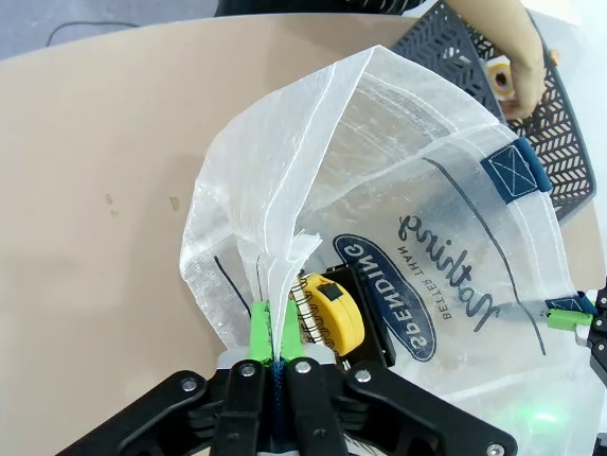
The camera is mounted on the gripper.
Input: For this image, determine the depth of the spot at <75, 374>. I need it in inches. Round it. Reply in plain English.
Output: Roughly 11 inches.
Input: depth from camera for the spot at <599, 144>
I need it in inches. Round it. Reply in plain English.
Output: It's about 42 inches away.
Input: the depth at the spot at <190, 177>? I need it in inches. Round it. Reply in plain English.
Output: About 14 inches.
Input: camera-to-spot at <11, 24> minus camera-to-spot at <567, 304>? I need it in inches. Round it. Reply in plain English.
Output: 33 inches farther.
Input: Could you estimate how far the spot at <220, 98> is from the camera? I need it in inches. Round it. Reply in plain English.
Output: Roughly 15 inches.
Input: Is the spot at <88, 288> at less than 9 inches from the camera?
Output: No
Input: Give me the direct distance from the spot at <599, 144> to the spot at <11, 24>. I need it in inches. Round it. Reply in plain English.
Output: roughly 89 inches
